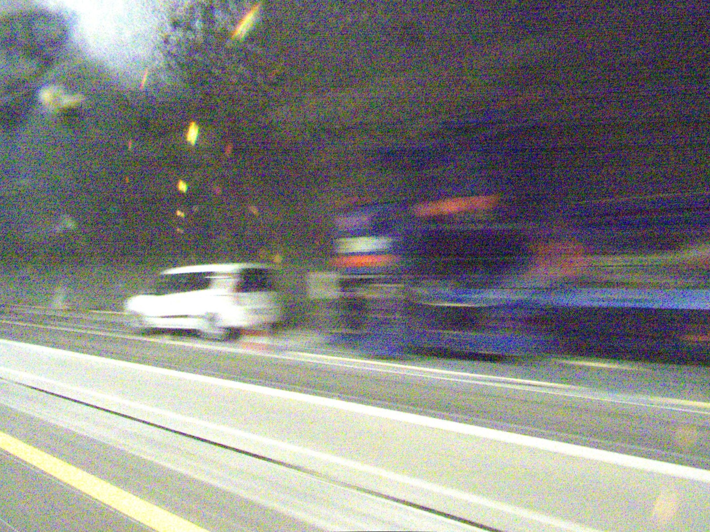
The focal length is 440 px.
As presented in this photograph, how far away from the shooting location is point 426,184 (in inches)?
348

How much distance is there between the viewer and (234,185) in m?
14.1

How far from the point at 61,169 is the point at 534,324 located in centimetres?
1893

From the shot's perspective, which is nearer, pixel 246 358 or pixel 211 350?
pixel 246 358

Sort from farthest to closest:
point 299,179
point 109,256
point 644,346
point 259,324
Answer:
1. point 109,256
2. point 299,179
3. point 259,324
4. point 644,346

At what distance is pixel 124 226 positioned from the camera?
1893 cm

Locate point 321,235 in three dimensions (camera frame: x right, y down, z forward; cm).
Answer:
(-99, -88, 1314)

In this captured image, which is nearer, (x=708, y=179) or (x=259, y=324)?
(x=708, y=179)

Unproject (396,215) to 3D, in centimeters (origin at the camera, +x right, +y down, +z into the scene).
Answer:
(86, -98, 880)

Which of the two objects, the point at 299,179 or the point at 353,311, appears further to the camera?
the point at 299,179

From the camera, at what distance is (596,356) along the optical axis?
7925 millimetres

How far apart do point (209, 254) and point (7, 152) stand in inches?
401

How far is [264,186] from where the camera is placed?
13.5m

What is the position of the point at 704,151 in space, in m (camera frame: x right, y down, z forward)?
(6.28, -1.97, 7.48)

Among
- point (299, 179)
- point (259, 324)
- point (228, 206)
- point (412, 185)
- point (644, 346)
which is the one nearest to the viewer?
point (644, 346)

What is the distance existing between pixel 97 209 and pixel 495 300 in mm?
18083

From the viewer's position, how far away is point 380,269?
836cm

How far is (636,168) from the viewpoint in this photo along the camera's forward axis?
8.14 metres

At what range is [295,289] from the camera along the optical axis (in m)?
13.9

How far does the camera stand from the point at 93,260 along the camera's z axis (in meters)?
21.2

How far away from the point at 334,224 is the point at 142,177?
8077 mm

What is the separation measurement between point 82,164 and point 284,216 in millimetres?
9216

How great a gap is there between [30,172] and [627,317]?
22688 mm
